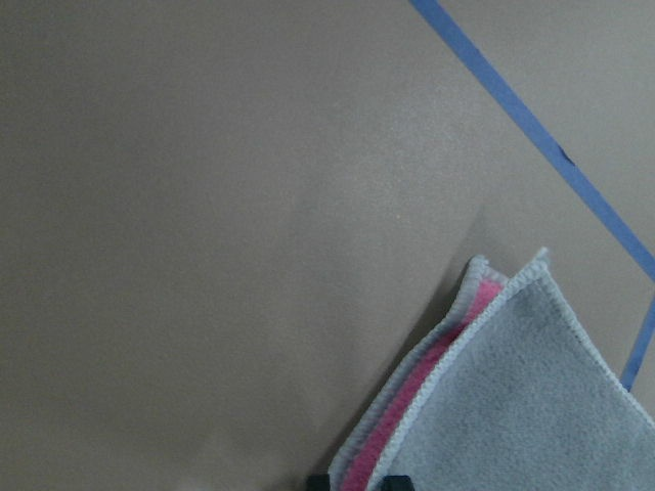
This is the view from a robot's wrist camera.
measured depth of the spot at x=160, y=228 ... 0.141 metres.
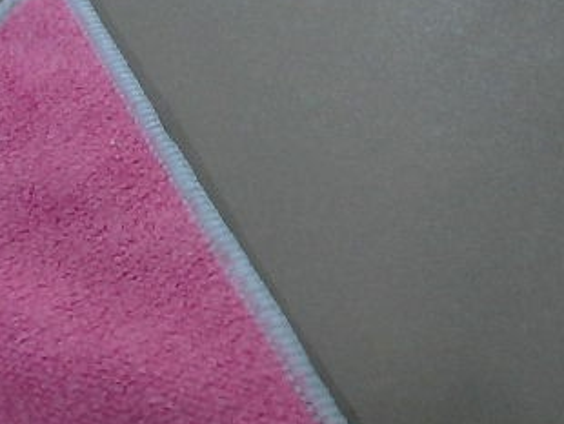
measured depth of the spot at x=481, y=410 ... 0.177 metres.
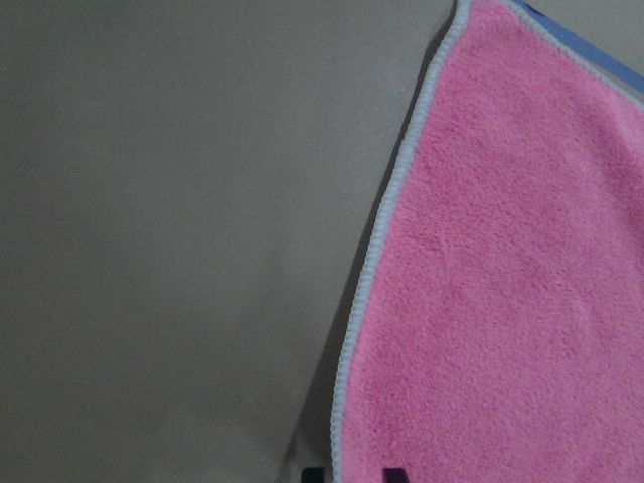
measured depth of the spot at x=444, y=244 ... 0.202 metres.
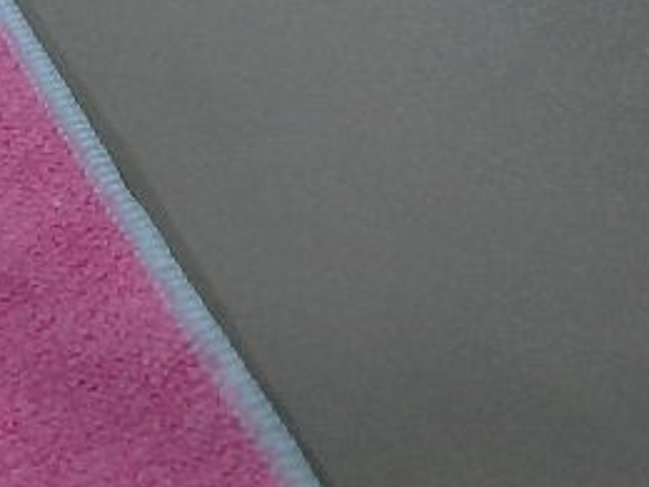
measured depth of the spot at x=148, y=258 ... 0.230 metres.
